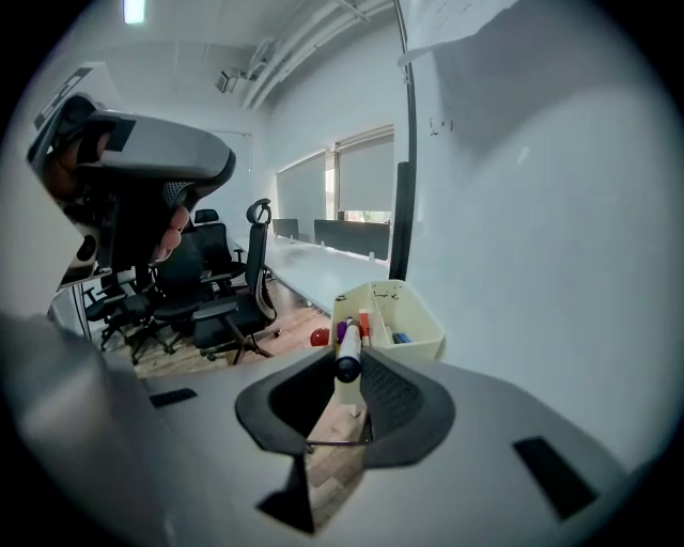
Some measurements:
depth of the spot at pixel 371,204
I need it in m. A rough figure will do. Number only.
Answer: 1.3
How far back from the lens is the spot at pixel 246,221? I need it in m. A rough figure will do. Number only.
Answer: 2.1
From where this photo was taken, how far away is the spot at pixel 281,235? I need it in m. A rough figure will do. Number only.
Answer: 2.1
